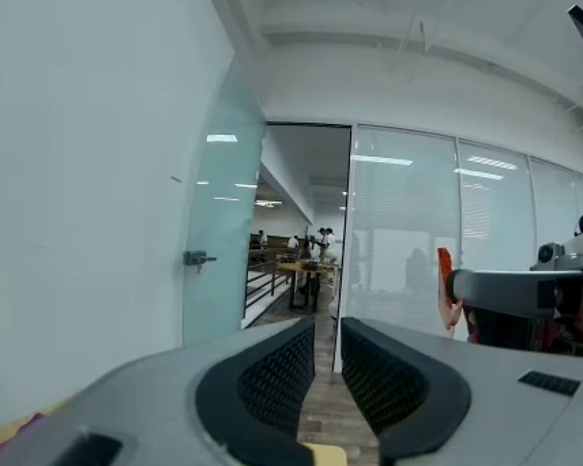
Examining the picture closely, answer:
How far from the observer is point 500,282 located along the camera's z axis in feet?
0.289

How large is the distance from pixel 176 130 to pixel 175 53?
1.299ft

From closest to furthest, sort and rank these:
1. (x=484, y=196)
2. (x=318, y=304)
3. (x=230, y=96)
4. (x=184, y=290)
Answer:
(x=184, y=290)
(x=230, y=96)
(x=484, y=196)
(x=318, y=304)

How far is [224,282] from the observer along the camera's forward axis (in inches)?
57.94

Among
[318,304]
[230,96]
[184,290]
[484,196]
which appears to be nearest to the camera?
[184,290]

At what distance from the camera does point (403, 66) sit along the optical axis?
5.544 feet

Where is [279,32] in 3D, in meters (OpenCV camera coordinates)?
(-0.219, -2.152, 1.671)

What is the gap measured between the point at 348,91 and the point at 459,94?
134.2 centimetres

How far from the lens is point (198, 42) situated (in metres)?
0.885

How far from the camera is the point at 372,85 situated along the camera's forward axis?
1.755 meters

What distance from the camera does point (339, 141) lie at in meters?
2.103

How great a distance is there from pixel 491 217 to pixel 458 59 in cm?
206.9

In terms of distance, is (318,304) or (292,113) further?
(318,304)

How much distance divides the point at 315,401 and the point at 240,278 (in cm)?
113.2

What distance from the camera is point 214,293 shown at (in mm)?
1346

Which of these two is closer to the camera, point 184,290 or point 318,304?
point 184,290

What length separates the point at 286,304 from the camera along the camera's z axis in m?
3.627

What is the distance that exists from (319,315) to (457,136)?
3.063 m

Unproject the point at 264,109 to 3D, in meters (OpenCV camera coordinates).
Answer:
(-0.313, -1.280, 1.961)

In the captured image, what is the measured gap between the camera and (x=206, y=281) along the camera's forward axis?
124.4cm

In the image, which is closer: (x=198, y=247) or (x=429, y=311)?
(x=198, y=247)

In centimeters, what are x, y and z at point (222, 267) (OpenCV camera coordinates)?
(-48.6, 24.6, 145.0)

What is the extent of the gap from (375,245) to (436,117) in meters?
1.522
